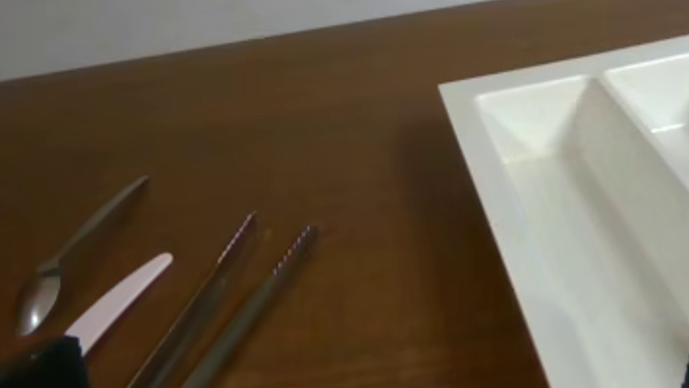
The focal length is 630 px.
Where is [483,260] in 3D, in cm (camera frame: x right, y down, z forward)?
(7.4, 3.5, 33.5)

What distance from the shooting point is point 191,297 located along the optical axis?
14.20 inches

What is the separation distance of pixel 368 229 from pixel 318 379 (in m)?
0.101

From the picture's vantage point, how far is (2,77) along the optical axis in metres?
0.660

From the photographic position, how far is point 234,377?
1.026ft

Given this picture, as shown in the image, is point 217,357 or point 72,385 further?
point 217,357

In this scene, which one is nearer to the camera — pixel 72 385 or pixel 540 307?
pixel 72 385

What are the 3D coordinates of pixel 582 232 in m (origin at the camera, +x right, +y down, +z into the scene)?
(0.130, 0.021, 0.337)

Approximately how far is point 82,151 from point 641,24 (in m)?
0.466

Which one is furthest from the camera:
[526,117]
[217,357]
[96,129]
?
[96,129]

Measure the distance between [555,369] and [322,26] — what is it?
0.466 metres

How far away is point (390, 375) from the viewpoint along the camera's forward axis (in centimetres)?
29.4

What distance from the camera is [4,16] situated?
0.621 meters

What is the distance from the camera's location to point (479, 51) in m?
0.517

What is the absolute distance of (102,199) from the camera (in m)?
0.456

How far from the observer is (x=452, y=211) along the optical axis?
1.217 ft

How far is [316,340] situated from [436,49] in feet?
0.994

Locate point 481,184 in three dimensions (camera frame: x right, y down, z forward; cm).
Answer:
(6.7, -0.5, 30.5)

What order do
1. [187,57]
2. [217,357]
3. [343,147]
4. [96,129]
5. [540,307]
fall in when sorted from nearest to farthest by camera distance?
[540,307] → [217,357] → [343,147] → [96,129] → [187,57]

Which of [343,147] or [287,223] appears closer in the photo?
[287,223]

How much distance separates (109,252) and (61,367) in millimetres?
330

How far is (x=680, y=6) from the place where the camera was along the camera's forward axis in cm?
50.9

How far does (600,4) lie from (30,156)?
502 millimetres
